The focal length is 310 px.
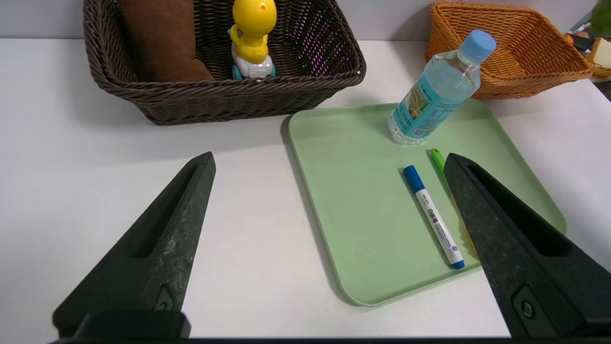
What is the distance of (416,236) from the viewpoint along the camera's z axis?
1.291 feet

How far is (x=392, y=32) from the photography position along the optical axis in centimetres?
58.5

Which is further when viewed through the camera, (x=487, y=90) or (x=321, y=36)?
(x=487, y=90)

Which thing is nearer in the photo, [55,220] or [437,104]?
[55,220]

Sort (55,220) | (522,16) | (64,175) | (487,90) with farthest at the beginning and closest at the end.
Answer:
(522,16) → (487,90) → (64,175) → (55,220)

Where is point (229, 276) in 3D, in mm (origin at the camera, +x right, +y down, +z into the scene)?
(-76, 112, 321)

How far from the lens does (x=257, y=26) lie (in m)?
0.366

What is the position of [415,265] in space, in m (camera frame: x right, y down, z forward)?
(0.138, 0.117, 0.374)

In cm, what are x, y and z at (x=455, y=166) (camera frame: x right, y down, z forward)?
(5.7, -0.1, 11.4)

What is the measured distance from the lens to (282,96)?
0.380 metres

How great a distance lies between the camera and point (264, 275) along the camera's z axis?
0.329 m

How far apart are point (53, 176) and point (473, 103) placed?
0.638 m

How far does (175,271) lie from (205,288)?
255 mm

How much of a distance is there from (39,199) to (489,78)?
0.602m

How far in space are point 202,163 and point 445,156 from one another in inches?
17.74

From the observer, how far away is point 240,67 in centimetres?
40.8

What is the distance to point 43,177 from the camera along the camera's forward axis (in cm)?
32.7

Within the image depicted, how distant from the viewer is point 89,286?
65 millimetres

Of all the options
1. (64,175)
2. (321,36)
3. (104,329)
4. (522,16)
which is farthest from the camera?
(522,16)

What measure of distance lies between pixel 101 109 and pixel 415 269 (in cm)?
43.5

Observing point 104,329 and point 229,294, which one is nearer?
point 104,329

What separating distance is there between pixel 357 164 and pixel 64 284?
1.154 ft

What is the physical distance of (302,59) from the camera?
0.490 meters
